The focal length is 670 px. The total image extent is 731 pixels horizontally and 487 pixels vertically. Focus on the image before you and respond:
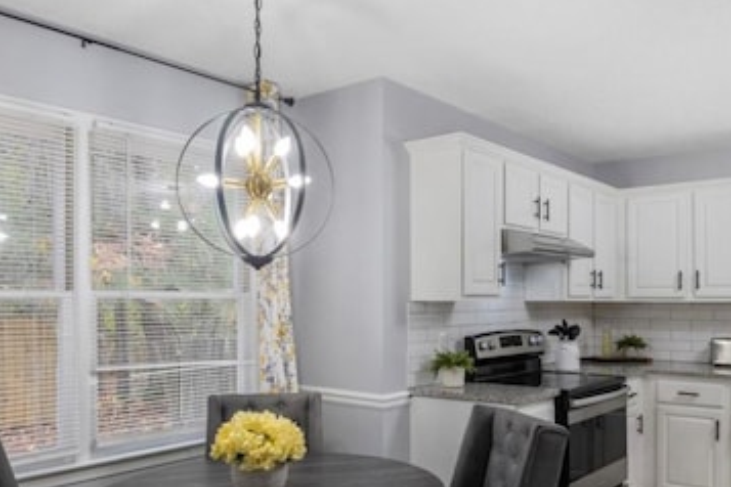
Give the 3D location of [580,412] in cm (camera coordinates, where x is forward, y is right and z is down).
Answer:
(333, 113, 89)

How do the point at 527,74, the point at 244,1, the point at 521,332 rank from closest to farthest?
the point at 244,1
the point at 527,74
the point at 521,332

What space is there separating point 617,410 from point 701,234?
1580mm

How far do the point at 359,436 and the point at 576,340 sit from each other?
214 centimetres

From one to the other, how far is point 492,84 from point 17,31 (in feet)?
6.96

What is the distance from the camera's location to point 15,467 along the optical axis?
2811 millimetres

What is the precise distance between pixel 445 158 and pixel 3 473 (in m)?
2.31

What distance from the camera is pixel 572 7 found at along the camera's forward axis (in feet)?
8.61

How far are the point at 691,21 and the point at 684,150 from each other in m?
2.32

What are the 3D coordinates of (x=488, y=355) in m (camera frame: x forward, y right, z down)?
(3.87, 0.74, 0.67)

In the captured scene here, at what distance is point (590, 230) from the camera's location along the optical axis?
14.7ft

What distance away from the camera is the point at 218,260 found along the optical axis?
11.7 feet

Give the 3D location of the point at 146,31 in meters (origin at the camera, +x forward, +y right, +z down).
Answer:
(3.11, -0.90, -0.88)

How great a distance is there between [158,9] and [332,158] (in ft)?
3.82

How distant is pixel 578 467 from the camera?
10.8 feet

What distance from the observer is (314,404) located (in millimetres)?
2950

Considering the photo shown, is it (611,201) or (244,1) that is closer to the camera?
(244,1)

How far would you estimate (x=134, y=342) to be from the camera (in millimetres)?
3206

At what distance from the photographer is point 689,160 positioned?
480cm

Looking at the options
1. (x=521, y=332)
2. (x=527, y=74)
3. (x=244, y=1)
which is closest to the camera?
(x=244, y=1)

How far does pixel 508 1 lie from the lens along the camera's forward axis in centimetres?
262

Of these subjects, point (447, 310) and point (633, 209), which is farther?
point (633, 209)

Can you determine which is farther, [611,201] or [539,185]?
[611,201]
